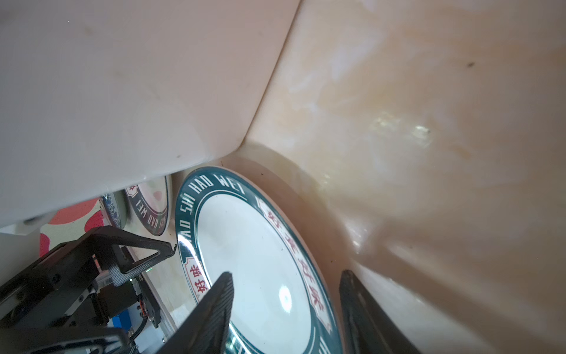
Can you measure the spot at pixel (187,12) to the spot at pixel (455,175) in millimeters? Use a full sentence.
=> A straight line from the spot at pixel (187,12) to the spot at pixel (455,175) would be 103 millimeters long.
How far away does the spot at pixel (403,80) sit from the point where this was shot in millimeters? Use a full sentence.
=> The estimated depth of the spot at pixel (403,80) from the camera is 75 millimeters.
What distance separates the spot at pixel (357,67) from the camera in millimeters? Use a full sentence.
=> The spot at pixel (357,67) has a depth from the camera of 84 millimeters.
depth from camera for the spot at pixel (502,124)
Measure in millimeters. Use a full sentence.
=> From the lens, the spot at pixel (502,124) is about 62 millimeters away.
